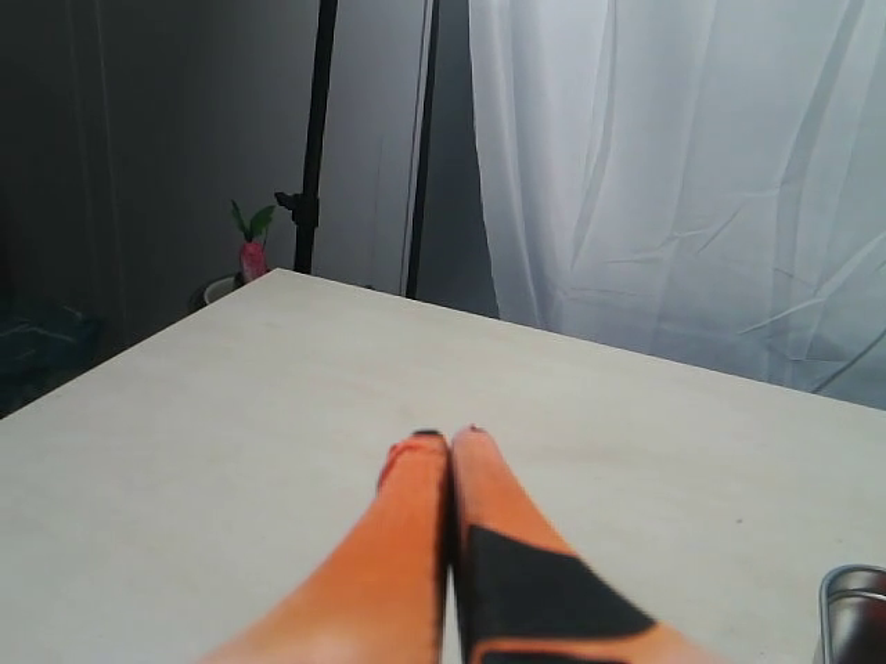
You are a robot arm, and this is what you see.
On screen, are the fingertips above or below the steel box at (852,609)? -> In the photo, the fingertips are above the steel box at (852,609).
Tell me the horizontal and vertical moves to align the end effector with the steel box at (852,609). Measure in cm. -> Just 19.7 centimetres to the right and 18.5 centimetres down.
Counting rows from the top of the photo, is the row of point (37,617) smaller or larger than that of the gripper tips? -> The row number is larger for point (37,617).
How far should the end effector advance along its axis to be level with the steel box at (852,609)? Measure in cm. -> Roughly 15.8 centimetres ahead of the tips.
